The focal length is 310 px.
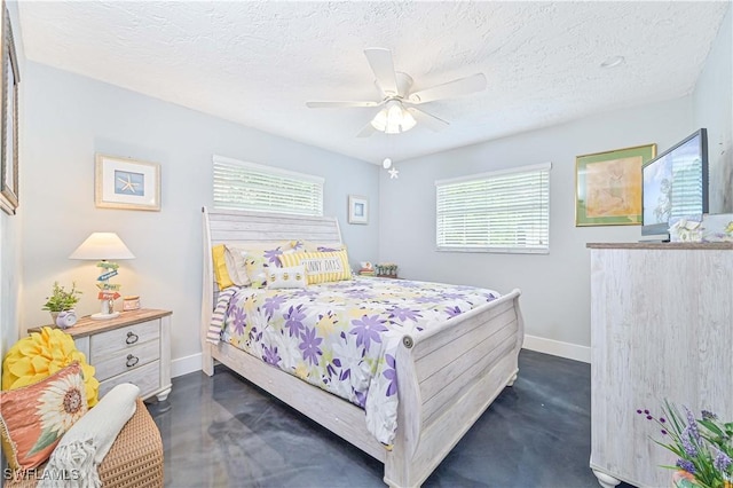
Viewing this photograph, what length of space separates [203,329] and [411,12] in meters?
3.18

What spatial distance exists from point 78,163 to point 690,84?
503 cm

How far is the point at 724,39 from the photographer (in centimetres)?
186

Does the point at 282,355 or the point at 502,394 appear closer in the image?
the point at 282,355

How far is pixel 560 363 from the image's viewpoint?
324cm

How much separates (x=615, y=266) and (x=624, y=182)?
6.95 ft

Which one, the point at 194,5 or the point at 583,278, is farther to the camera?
the point at 583,278

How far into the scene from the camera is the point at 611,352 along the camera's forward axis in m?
1.57

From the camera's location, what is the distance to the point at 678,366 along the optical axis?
1379mm

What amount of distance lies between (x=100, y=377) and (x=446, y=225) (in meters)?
3.96

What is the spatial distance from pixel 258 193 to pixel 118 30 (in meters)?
1.92

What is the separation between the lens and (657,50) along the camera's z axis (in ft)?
6.91

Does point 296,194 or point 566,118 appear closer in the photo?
point 566,118

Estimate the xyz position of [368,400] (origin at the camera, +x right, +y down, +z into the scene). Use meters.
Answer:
(0.01, 0.80, 1.56)

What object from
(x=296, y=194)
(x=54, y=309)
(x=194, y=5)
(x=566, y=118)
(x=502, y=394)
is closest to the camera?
(x=194, y=5)

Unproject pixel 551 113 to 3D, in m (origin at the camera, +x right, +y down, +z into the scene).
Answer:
(1.92, -1.35, 3.17)

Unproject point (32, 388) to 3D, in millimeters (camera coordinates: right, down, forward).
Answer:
(-1293, 561, 1187)

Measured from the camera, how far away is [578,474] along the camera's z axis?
170 centimetres

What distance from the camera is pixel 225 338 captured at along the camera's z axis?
2.79 metres

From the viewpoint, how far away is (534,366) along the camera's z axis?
125 inches

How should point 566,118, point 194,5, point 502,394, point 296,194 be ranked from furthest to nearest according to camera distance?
point 296,194 > point 566,118 > point 502,394 > point 194,5

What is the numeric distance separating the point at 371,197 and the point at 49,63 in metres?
3.80

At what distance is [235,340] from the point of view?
2.66 m
